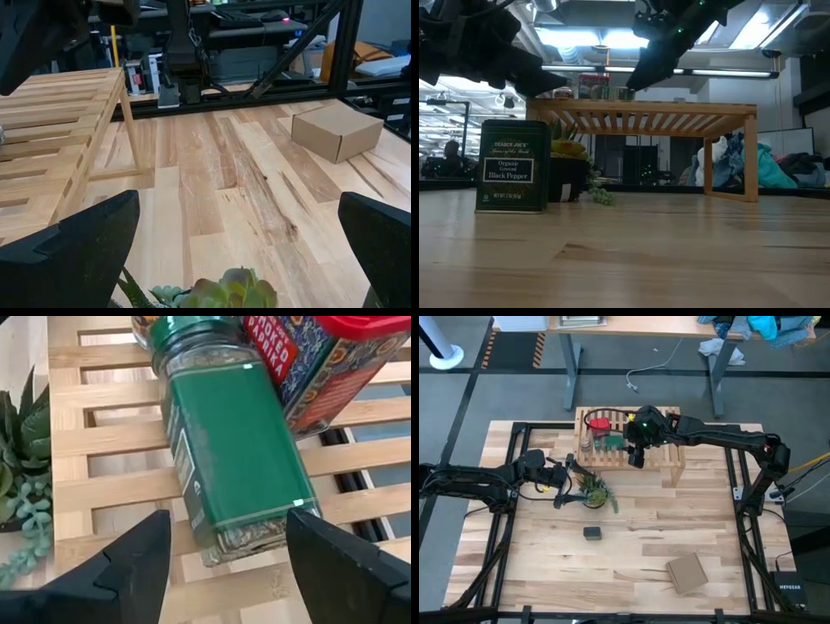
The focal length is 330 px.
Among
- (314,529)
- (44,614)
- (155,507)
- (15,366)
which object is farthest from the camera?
(15,366)

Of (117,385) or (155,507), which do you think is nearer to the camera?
(117,385)

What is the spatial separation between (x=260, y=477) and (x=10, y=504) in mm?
200

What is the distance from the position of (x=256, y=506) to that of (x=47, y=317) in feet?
0.525

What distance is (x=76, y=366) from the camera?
170mm

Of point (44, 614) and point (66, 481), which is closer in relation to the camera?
point (44, 614)

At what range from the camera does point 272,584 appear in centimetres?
13.8

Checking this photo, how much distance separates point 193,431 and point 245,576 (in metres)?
0.065

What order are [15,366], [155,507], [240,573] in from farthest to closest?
[15,366], [155,507], [240,573]

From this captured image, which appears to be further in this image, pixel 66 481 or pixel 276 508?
pixel 66 481

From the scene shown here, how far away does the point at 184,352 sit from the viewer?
0.432ft

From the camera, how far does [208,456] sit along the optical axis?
0.376 feet

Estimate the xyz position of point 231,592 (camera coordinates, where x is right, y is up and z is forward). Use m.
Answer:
(0.011, -0.050, 0.135)

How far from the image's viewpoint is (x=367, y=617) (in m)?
0.066

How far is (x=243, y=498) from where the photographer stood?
110 mm

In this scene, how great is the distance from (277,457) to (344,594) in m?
0.056

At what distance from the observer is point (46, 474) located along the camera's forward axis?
236 mm

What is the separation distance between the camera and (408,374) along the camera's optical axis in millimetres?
204

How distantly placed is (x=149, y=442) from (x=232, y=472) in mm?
60

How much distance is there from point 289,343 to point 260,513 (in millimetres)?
64

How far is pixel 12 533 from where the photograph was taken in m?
0.284

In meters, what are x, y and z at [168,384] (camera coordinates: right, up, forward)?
(-0.015, 0.034, 0.129)

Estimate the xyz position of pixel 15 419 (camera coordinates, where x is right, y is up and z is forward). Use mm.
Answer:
(-133, 36, 226)
